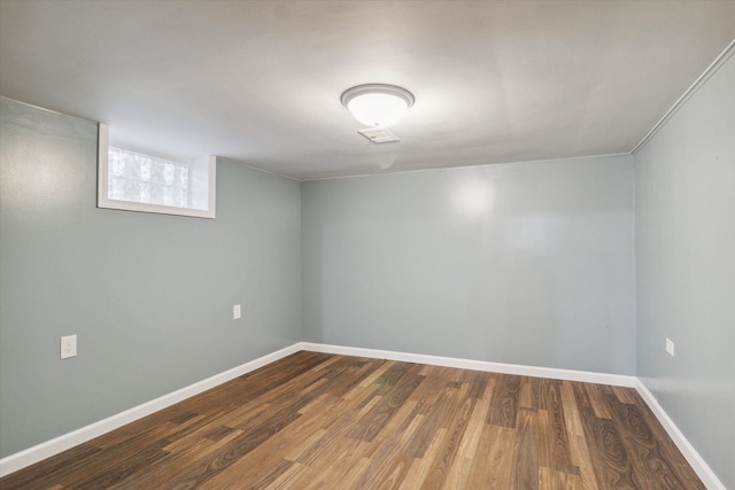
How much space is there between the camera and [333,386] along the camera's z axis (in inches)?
134

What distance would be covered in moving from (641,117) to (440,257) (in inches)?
83.0

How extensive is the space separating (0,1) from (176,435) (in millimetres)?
2420

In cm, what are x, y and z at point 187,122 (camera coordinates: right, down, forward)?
(-119, -81, 249)

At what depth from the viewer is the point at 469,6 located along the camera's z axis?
131 cm

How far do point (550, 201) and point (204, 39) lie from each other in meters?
3.24

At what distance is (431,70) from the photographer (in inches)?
70.4

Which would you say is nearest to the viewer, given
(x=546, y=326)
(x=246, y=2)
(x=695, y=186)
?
(x=246, y=2)

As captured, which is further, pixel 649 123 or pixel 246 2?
pixel 649 123

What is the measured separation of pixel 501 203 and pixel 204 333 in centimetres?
306

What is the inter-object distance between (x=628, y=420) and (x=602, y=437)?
1.32 ft

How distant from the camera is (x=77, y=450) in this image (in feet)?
7.58

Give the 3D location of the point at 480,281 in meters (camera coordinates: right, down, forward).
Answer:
(1.16, 0.38, 3.86)

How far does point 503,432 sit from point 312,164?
283 cm

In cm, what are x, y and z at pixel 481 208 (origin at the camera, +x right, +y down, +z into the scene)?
(117, -38, 386)

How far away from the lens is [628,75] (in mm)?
1823

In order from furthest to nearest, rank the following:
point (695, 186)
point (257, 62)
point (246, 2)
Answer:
point (695, 186) > point (257, 62) > point (246, 2)

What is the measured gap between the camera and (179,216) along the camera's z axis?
3.11 meters

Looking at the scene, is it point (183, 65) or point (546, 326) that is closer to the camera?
point (183, 65)

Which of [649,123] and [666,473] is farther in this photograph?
[649,123]

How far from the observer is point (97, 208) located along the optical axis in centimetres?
252

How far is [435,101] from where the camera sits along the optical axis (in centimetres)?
217

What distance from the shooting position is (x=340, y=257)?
449 cm
